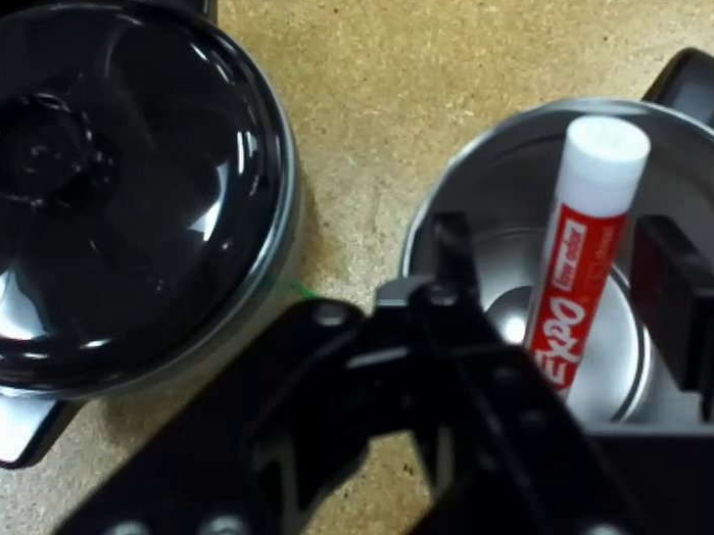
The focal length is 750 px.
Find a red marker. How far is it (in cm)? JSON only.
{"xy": [576, 263], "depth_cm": 17.7}
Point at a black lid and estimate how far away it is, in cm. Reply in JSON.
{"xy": [77, 208], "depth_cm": 19.5}
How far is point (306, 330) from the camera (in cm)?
11.5
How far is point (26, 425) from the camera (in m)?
0.192
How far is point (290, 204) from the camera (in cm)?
21.7
